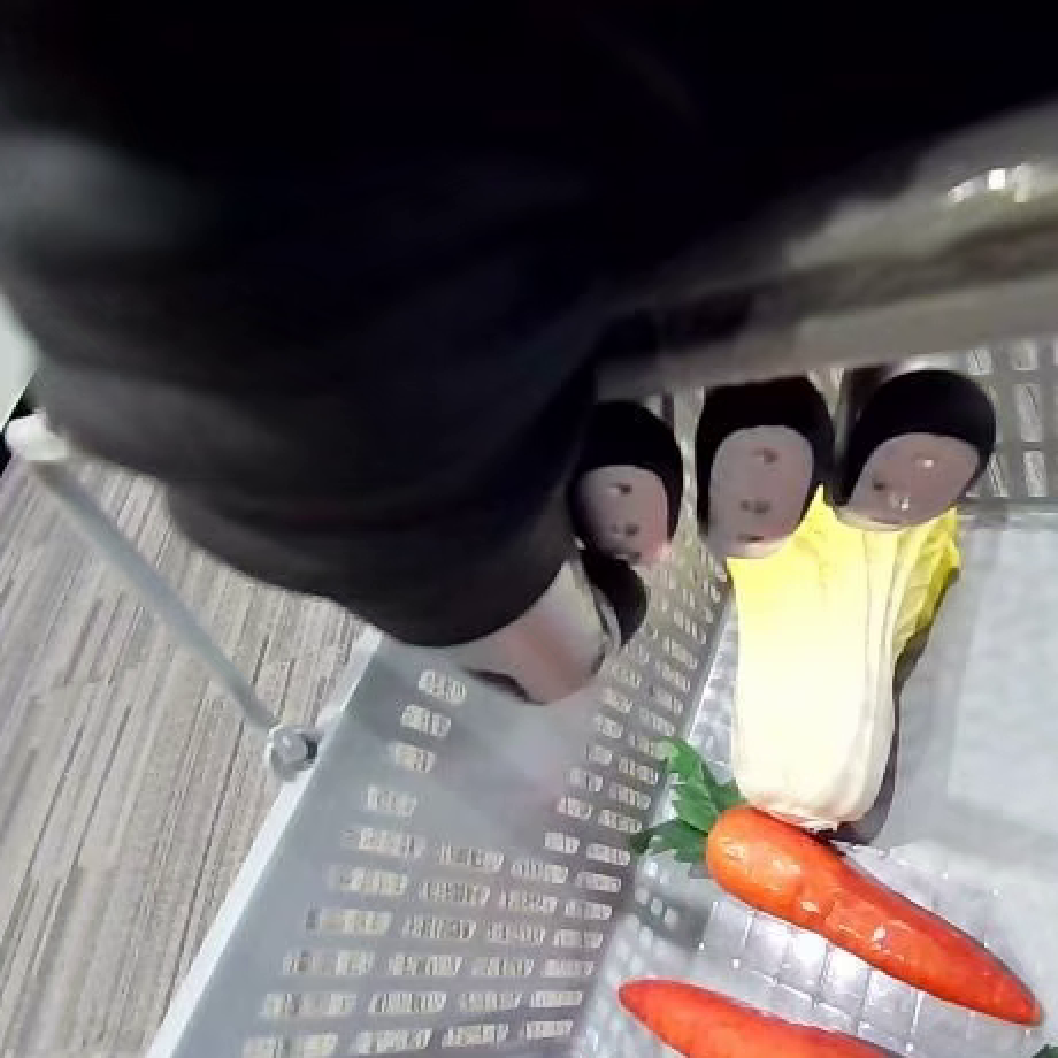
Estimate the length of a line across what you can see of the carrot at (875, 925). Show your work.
Real span ≈ 2.9 cm
Opposite edges: (859, 958), (893, 890)
Span in pixels = √((893 − 859)² + (958 − 890)²) = 76 px
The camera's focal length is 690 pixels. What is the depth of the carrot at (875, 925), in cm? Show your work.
Distance = focal length × real span / span in pixels = 690 × 2.9 / 76 = 26.3 cm
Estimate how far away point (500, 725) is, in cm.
25.4
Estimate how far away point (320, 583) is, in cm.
7.7
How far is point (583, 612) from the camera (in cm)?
9.5
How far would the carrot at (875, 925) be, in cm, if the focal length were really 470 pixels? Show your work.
Distance = focal length × real span / span in pixels = 470 × 2.9 / 76 = 17.9 cm
